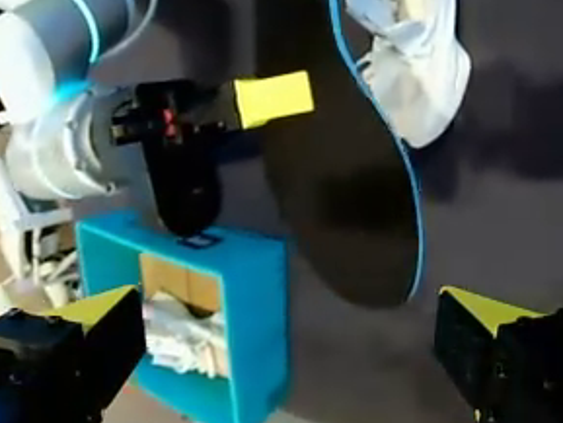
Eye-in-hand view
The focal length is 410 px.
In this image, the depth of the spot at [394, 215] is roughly 8.1in.
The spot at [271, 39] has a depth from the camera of 8.9in.
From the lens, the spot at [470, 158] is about 16.9in away.
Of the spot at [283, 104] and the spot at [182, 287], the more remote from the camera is the spot at [182, 287].
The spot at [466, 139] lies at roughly 16.8in from the camera.
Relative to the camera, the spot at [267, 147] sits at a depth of 9.6in.
